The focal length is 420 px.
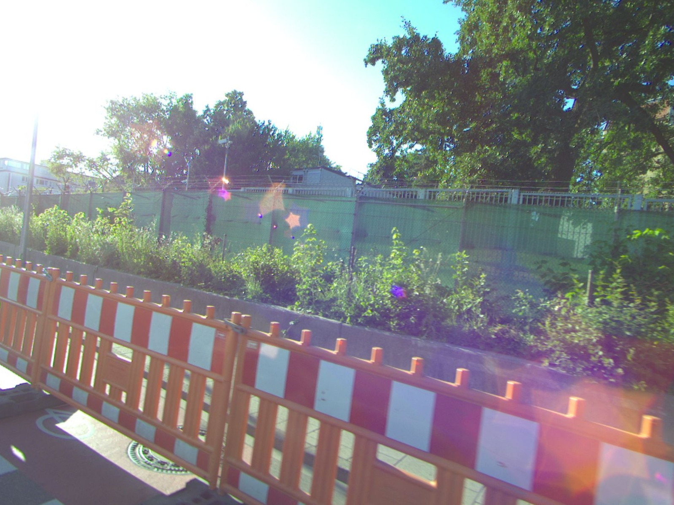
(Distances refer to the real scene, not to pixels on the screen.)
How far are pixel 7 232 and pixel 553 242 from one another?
17.1 meters

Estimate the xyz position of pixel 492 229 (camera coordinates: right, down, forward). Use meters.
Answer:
(2.83, -0.39, 7.65)

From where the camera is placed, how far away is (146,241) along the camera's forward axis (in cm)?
850

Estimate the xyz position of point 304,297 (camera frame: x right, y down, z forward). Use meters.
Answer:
(-0.47, 0.64, 6.08)

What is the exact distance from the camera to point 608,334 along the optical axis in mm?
3843

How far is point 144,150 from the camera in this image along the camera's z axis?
53.9 m

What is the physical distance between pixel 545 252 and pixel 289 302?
438 centimetres

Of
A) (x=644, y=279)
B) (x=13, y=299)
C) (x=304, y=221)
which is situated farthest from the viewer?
(x=304, y=221)

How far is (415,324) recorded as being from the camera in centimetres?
502

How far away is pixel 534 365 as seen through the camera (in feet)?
13.8

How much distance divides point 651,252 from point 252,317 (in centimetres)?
601

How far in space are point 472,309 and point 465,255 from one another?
948 mm

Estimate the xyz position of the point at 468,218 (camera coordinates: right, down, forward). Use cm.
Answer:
(247, -62, 792)

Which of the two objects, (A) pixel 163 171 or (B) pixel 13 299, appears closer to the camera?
(B) pixel 13 299

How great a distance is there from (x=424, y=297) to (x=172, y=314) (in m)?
4.52

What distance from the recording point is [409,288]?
17.9 feet

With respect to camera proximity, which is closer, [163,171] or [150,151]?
[163,171]

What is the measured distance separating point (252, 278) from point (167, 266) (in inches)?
96.6

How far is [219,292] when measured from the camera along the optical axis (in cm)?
696

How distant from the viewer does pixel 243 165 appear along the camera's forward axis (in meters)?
37.2

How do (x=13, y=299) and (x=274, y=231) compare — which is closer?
(x=13, y=299)

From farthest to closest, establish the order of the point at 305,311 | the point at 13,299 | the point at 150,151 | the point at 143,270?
the point at 150,151 → the point at 143,270 → the point at 305,311 → the point at 13,299

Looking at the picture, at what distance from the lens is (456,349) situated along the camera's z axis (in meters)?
4.53
